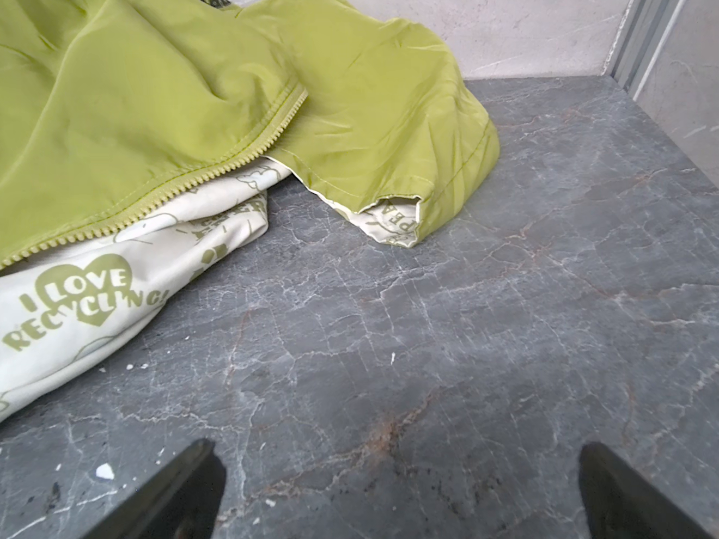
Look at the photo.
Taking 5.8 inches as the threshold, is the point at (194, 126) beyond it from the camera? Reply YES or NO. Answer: YES
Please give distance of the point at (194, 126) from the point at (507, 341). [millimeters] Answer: 217 millimeters
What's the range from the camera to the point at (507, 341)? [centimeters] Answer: 19.5 centimeters
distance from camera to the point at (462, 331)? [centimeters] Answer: 20.1 centimeters
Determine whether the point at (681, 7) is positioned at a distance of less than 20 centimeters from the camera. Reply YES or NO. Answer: NO
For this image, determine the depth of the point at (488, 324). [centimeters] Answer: 20.2 centimeters
